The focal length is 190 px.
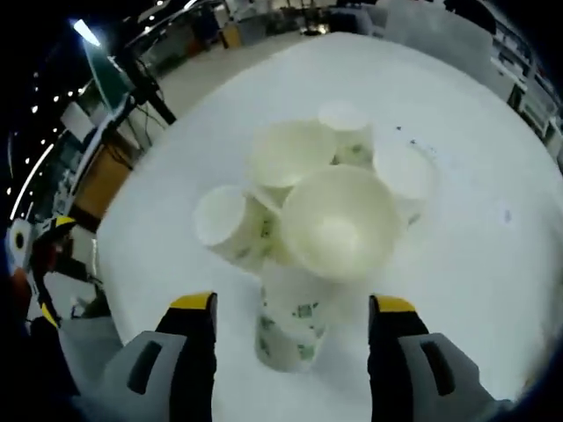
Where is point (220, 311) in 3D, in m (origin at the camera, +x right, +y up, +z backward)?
(-0.079, -0.110, -0.179)

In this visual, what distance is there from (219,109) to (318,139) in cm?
33.2

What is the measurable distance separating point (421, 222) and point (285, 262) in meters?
0.160

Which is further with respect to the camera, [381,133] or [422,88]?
[422,88]

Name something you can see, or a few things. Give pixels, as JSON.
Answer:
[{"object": "white tabletop", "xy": [475, 237]}]

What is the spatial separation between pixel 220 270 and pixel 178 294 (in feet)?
0.257

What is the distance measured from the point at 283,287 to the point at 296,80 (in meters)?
0.411

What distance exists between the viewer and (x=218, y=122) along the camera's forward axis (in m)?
0.324

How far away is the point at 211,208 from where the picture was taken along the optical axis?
0.132 metres

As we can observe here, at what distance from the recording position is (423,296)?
0.140 metres

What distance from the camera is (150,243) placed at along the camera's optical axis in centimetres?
24.2

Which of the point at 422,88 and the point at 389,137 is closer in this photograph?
the point at 389,137

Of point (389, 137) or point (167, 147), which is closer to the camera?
point (389, 137)

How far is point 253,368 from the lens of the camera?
0.477 feet

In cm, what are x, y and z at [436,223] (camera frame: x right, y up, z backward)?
(16.7, -1.1, -16.5)

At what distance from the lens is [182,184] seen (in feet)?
0.901

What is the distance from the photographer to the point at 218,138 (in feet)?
0.986

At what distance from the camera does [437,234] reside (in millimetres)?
160
